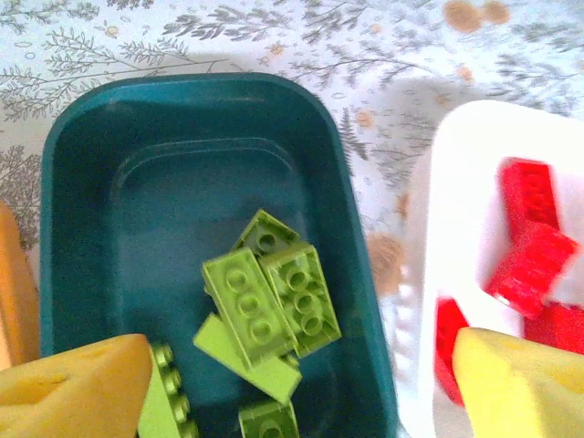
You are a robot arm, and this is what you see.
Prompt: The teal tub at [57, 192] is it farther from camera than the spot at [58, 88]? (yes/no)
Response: no

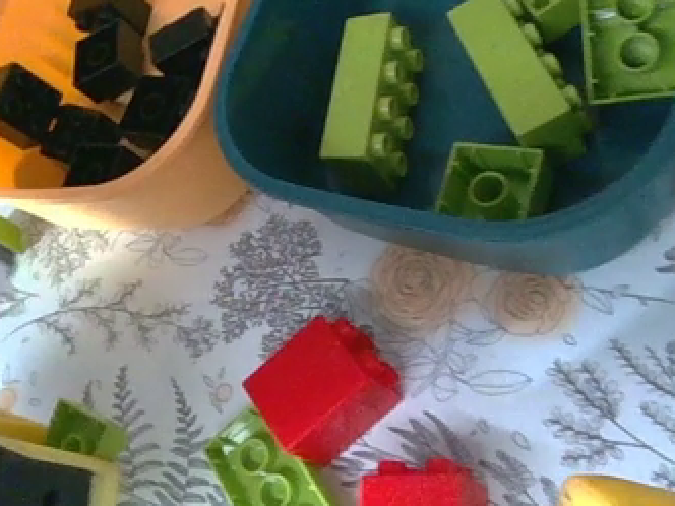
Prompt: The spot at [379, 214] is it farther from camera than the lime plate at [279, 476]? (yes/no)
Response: no

